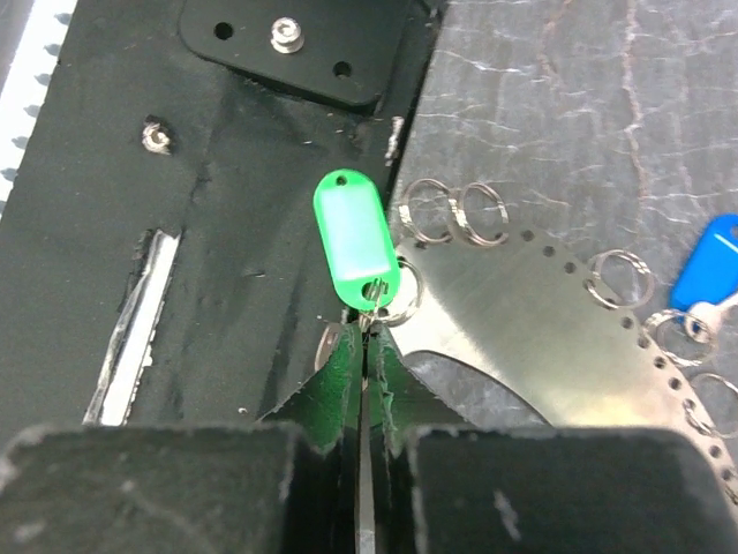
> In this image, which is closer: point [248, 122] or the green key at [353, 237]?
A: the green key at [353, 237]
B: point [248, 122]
A: the green key at [353, 237]
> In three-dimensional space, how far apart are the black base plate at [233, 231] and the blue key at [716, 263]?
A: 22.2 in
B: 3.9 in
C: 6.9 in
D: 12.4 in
C: 6.9 in
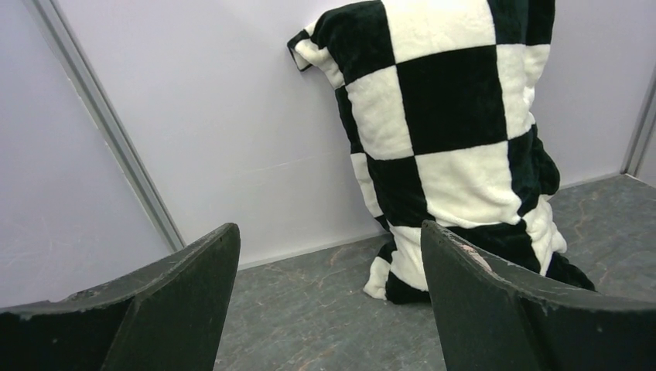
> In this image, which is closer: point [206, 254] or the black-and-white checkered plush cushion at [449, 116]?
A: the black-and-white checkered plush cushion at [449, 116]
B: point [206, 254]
B: point [206, 254]
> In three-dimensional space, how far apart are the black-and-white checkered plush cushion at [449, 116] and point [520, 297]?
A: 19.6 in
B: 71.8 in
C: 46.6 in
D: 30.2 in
A: 19.6 in
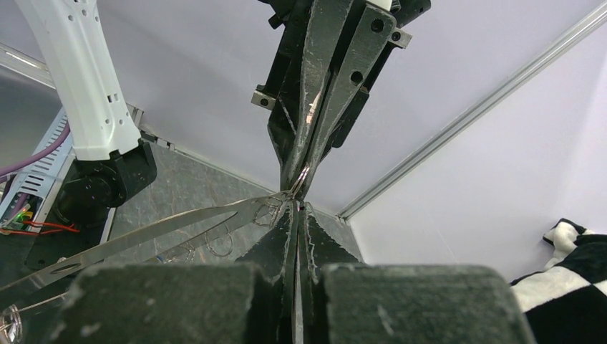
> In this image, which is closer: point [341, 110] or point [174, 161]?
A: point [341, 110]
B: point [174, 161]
A: point [341, 110]
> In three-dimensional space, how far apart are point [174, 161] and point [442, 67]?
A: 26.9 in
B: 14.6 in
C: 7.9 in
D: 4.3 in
A: 26.9 in
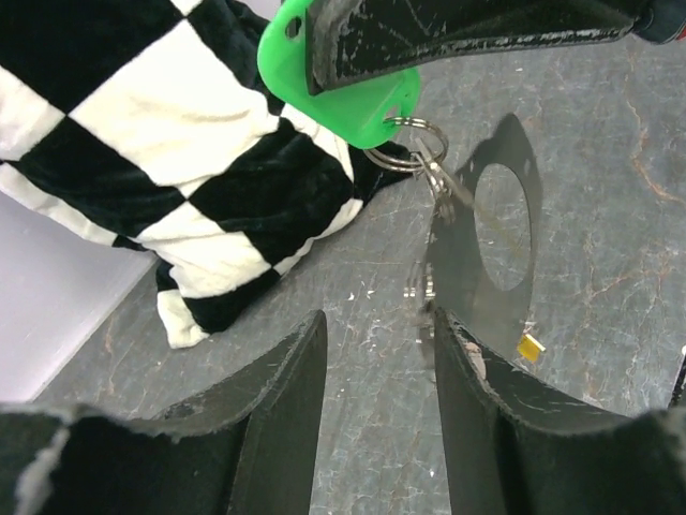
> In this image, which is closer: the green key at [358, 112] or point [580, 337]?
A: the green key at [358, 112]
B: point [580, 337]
A: the green key at [358, 112]
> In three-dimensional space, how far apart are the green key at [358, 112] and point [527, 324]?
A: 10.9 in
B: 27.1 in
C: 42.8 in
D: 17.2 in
D: 17.2 in
